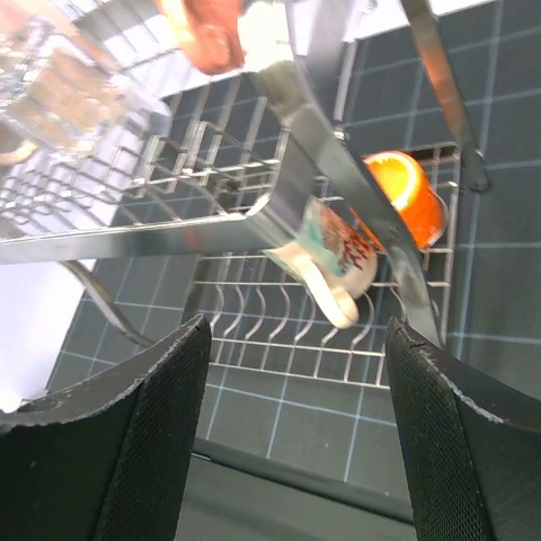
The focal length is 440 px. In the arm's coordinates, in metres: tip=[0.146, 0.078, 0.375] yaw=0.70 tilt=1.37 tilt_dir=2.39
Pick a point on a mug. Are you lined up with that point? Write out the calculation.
Mug: pixel (329, 258)
Spot straight below the gripper: (490, 433)
Gap right in the image ≈ -0.105 m
Gap up in the image ≈ 0.162 m
Image right, in the arm's axes = (cos(yaw), sin(yaw)) = (cos(0.70), sin(0.70)) = (0.765, 0.644)
Image up, in the arm's axes = (-sin(yaw), cos(yaw)) = (-0.644, 0.765)
Move = gap right × image right + gap up × image up = -0.105 × (0.765, 0.644) + 0.162 × (-0.644, 0.765) = (-0.185, 0.056) m
Target = tip + move = (0.146, 0.078) + (-0.185, 0.056) = (-0.039, 0.134) m
Distance to move = √((-0.185)² + 0.056²) = 0.193 m
Lined up (within 0.02 m)? 0.193 ≥ 0.02, so no
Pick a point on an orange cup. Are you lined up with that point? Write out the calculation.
Orange cup: pixel (401, 179)
Spot straight below the gripper: (490, 433)
Gap right in the image ≈ -0.023 m
Gap up in the image ≈ 0.233 m
Image right, in the arm's axes = (cos(yaw), sin(yaw)) = (cos(0.70), sin(0.70)) = (0.765, 0.644)
Image up, in the arm's axes = (-sin(yaw), cos(yaw)) = (-0.644, 0.765)
Move = gap right × image right + gap up × image up = -0.023 × (0.765, 0.644) + 0.233 × (-0.644, 0.765) = (-0.168, 0.163) m
Target = tip + move = (0.146, 0.078) + (-0.168, 0.163) = (-0.022, 0.241) m
Distance to move = √((-0.168)² + 0.163²) = 0.234 m
Lined up (within 0.02 m)? 0.234 ≥ 0.02, so no
